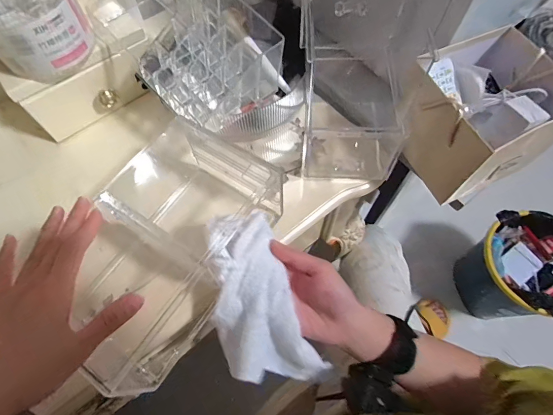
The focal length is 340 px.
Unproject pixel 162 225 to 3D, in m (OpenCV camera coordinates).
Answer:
(-0.139, 0.022, 0.414)

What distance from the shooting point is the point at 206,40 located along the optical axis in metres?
0.389

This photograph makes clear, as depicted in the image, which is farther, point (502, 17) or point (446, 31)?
point (502, 17)

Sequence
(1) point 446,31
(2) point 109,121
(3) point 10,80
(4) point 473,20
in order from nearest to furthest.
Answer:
(1) point 446,31
(3) point 10,80
(2) point 109,121
(4) point 473,20

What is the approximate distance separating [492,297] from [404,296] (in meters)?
0.585

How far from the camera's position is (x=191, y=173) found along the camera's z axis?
458 millimetres

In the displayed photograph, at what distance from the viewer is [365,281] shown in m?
0.648

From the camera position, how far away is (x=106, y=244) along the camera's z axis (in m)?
0.413

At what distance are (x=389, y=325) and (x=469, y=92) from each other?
10.94 inches

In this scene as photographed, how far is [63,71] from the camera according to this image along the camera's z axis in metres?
0.406

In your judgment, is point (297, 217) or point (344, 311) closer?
point (344, 311)

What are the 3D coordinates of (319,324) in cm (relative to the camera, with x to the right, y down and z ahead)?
(4.3, 11.8, 34.1)

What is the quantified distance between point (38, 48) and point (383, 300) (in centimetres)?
62.1

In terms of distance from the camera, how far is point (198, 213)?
42.5cm

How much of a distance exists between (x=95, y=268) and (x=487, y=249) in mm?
875

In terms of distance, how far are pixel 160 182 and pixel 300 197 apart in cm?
18.9

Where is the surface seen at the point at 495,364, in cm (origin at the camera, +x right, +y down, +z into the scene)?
(24.3, 17.3, 37.6)

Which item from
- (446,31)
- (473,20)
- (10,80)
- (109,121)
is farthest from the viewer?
(473,20)

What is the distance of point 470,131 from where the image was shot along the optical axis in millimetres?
334

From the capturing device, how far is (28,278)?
0.261 metres

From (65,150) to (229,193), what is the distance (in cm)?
24.8

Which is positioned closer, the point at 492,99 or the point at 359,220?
the point at 492,99

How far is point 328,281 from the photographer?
33.9cm
